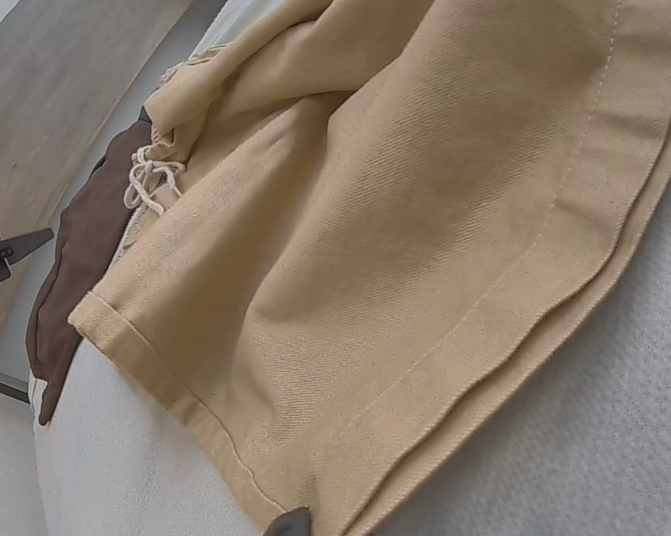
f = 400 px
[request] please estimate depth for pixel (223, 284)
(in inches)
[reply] 5.9 inches.
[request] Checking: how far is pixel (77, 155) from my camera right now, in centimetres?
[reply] 86.6 centimetres.
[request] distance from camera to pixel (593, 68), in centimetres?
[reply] 9.2 centimetres.
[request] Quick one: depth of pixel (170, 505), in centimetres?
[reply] 14.4 centimetres.
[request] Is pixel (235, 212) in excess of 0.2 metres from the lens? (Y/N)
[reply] N.
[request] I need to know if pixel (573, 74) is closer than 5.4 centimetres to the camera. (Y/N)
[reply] N.
